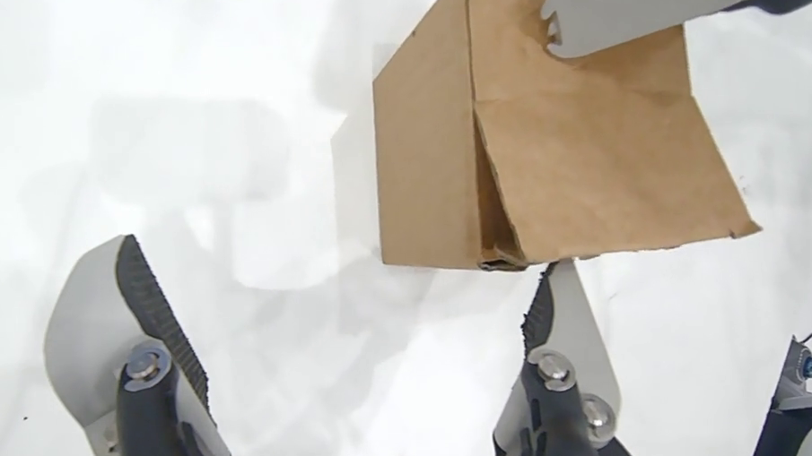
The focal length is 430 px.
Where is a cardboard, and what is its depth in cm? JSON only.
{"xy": [513, 156], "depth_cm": 11.1}
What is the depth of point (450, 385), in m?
0.20
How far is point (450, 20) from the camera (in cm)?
12.0
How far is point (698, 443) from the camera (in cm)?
24.9
